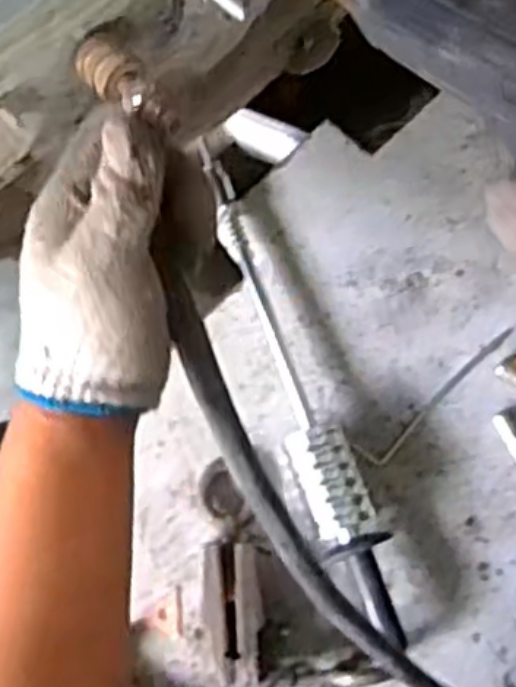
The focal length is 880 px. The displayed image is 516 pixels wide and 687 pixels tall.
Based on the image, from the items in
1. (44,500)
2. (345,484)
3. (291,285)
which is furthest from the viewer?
(291,285)

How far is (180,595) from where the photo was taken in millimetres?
921

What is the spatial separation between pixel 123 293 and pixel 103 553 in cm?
11.6

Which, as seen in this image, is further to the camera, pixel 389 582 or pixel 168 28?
pixel 389 582

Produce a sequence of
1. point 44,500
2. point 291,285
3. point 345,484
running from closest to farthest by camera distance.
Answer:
point 44,500
point 345,484
point 291,285

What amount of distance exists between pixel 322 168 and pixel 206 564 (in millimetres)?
448

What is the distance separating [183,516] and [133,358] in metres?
0.58

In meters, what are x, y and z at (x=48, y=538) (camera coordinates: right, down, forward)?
(-0.088, 0.080, 0.394)

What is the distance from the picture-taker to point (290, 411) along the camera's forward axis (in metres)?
0.94

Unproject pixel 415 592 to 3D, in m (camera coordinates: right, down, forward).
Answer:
(0.156, 0.240, 0.918)

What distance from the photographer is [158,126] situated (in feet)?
1.19

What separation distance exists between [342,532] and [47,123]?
1.906ft

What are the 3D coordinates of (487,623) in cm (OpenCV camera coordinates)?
(22.4, 26.6, 90.9)

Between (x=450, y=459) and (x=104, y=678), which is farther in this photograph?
(x=450, y=459)

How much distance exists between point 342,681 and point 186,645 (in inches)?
6.02

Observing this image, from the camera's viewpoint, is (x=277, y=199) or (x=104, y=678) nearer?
(x=104, y=678)

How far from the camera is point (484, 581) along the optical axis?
91.7cm

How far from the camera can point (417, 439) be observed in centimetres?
94.2

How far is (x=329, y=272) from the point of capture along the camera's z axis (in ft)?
3.24

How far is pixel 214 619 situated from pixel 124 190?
0.61 meters

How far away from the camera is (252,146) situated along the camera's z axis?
3.996 feet

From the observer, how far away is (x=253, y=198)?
99.8 centimetres

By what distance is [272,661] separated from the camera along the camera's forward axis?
87.9cm
